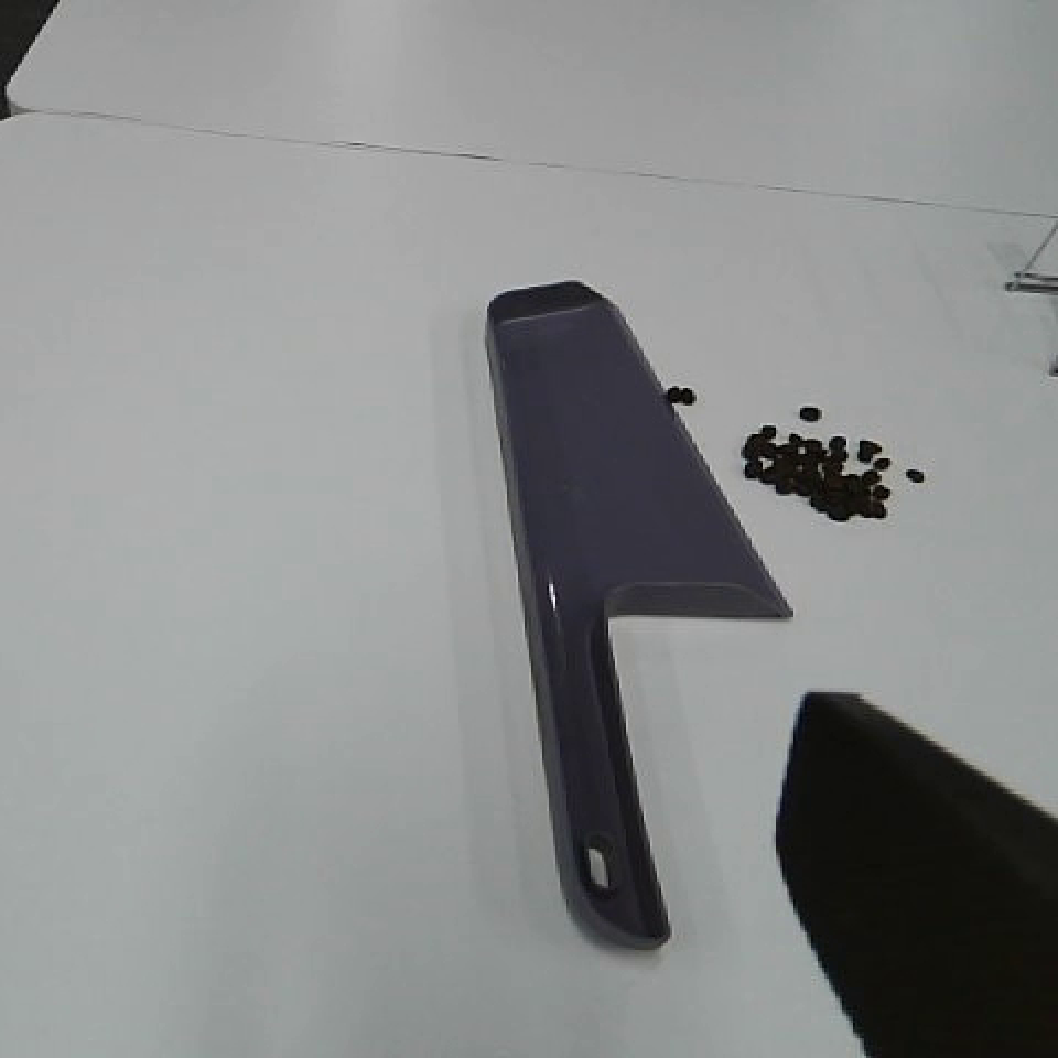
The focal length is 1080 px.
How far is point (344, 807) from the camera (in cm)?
36.9
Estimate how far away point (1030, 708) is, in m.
0.414
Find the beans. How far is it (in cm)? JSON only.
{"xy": [816, 470], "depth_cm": 48.8}
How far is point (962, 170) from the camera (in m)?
0.667
